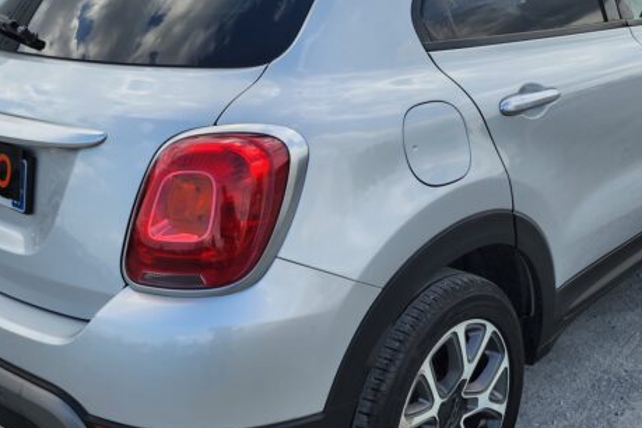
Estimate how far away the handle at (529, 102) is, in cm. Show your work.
Edge pixels: (499, 111), (560, 91)
Real size ≈ 14.2 cm
Apparent size = sqrt((560 - 499)^2 + (111 - 91)^2) = 64 px
Focal length ≈ 780 px
Depth = focal length * real size / apparent size = 780 * 14.2 / 64 = 173.1 cm
